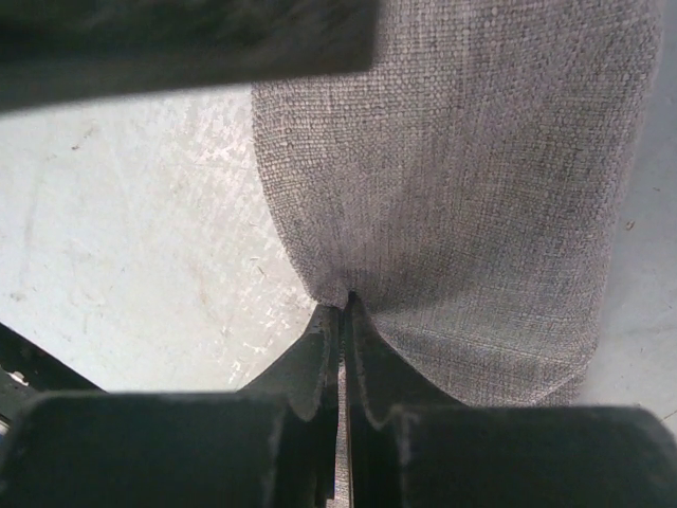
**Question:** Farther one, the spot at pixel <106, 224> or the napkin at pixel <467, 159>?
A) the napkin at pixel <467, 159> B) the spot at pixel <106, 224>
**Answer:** B)

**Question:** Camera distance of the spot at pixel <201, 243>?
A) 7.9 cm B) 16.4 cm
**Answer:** B)

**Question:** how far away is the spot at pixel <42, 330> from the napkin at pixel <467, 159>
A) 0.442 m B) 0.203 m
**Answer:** B)

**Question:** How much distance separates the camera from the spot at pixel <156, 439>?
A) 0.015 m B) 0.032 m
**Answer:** B)

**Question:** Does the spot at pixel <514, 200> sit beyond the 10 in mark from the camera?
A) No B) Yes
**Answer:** A)

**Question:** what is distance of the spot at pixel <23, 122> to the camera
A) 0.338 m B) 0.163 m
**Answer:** B)

